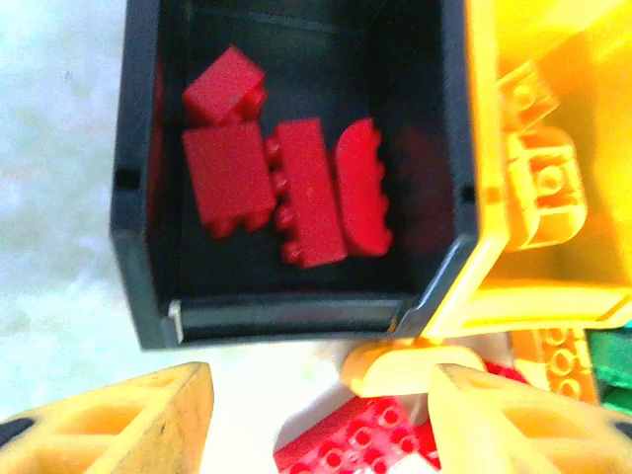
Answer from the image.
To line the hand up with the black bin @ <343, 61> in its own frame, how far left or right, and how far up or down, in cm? right 1.1 cm, up 5.2 cm
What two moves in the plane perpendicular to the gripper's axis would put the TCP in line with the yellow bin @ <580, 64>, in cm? right 14.9 cm, up 5.1 cm
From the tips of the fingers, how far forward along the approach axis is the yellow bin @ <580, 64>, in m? approx. 0.178 m
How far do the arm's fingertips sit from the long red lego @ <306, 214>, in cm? approx. 8.4 cm
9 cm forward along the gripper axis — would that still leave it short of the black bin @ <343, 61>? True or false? true
